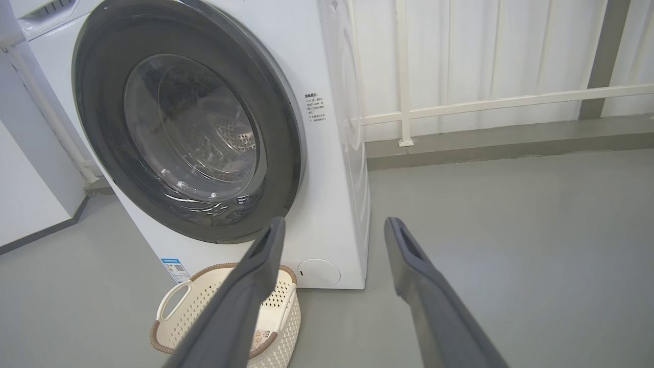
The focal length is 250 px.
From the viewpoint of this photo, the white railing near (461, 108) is 114.2cm away.
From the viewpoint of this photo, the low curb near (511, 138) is 112.7cm away.
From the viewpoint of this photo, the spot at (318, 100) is 40.9cm away.
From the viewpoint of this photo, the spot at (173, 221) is 57.4cm away.
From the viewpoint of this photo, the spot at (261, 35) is 37.8cm away.
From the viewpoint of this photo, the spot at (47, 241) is 127.8cm away.
